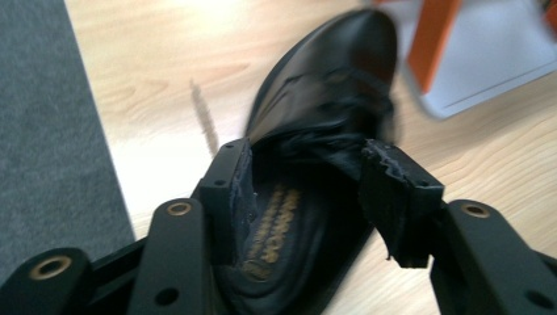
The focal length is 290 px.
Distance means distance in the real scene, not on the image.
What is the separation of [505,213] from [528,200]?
0.127 ft

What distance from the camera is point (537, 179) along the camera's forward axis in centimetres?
31.0

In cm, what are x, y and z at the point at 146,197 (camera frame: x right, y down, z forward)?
(-9.8, 2.9, 21.0)

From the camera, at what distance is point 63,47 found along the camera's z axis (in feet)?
2.472

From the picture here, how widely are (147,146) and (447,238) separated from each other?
20.8 centimetres

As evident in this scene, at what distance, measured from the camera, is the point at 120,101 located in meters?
0.221

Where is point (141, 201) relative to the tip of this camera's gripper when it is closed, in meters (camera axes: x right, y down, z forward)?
(-0.111, 0.030, 0.097)

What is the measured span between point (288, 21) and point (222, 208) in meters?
0.249

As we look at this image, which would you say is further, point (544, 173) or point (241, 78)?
point (544, 173)

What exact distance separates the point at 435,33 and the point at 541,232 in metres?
0.236

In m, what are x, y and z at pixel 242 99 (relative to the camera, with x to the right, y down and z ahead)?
(-0.031, -0.050, 0.245)

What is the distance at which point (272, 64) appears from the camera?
0.855ft

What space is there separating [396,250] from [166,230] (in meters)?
0.063

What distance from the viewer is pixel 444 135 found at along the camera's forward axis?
292 millimetres

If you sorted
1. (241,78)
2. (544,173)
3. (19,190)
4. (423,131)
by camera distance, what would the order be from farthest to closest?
(19,190) > (544,173) > (423,131) > (241,78)

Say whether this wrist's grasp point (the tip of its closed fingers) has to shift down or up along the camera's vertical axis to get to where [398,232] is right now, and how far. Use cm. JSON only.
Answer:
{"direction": "down", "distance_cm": 1.9}

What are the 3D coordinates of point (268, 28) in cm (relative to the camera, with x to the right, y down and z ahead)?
(-1.0, -12.3, 27.0)

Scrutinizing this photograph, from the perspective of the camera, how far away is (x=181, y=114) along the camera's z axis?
23.0 cm

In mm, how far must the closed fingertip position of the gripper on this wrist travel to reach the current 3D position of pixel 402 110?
215

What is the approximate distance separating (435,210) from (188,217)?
2.52 inches

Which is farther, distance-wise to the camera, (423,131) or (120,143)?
(423,131)

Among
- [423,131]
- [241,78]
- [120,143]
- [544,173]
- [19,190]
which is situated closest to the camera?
[120,143]

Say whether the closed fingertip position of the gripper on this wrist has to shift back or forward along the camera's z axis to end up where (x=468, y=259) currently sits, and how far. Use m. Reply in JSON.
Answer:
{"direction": "back", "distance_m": 0.054}

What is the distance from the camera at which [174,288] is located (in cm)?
5.1

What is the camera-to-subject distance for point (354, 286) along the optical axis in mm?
234

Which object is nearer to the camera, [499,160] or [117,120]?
[117,120]

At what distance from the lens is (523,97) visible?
13.20 inches
